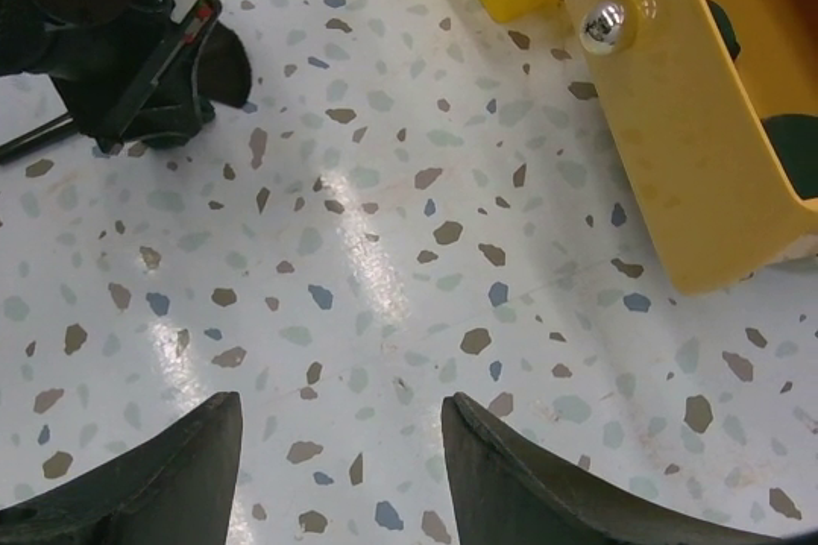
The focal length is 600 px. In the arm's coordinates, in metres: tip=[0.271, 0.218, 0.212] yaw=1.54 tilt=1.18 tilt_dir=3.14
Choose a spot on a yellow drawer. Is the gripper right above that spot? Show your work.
Yellow drawer: pixel (724, 213)
Where the gripper would land: (365, 473)
Error right in the image ≈ 0.135 m
Error up in the image ≈ 0.078 m
Image right, in the arm's axes = (cos(yaw), sin(yaw)) = (cos(1.54), sin(1.54)) = (0.031, 1.000)
Image up, in the arm's axes = (-sin(yaw), cos(yaw)) = (-1.000, 0.031)
Move = error right × image right + error up × image up = 0.135 × (0.031, 1.000) + 0.078 × (-1.000, 0.031) = (-0.074, 0.137) m
New position = tip + move = (0.271, 0.218) + (-0.074, 0.137) = (0.197, 0.355) m
Distance to move = √((-0.074)² + 0.137²) = 0.156 m
Lined up (within 0.02 m)? 0.156 ≥ 0.02, so no
